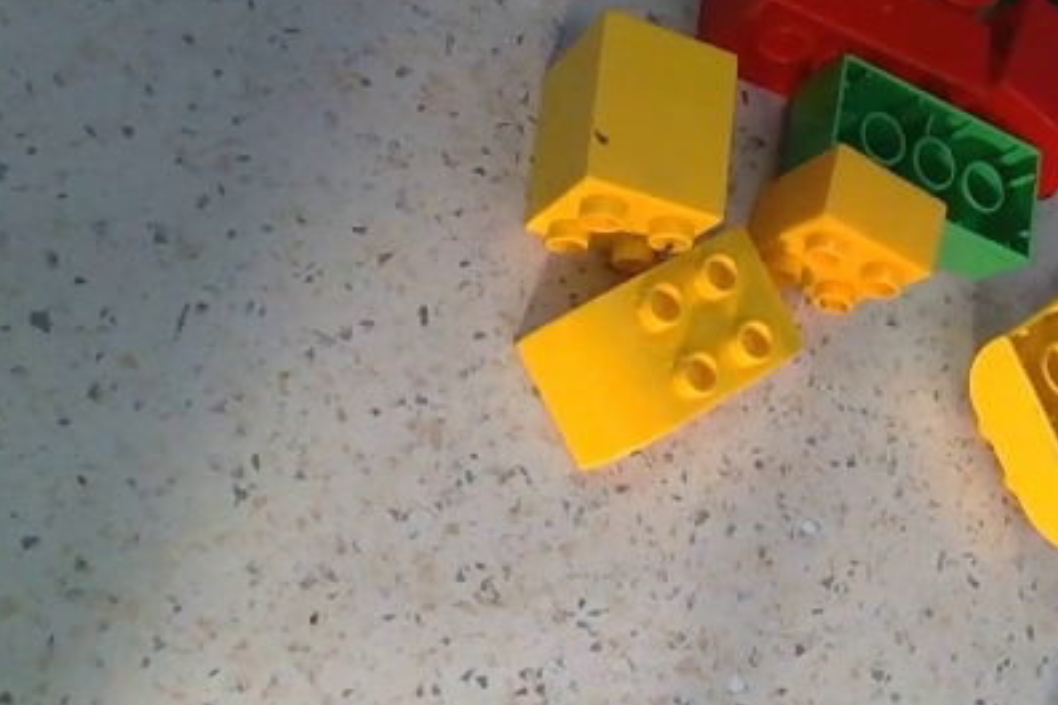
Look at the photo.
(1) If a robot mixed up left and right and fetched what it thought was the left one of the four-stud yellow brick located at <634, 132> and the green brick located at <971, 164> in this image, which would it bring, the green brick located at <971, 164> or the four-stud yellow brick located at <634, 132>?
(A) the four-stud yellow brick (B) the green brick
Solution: B
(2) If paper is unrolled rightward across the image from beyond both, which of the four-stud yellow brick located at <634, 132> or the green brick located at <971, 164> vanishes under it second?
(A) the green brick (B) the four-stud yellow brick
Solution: A
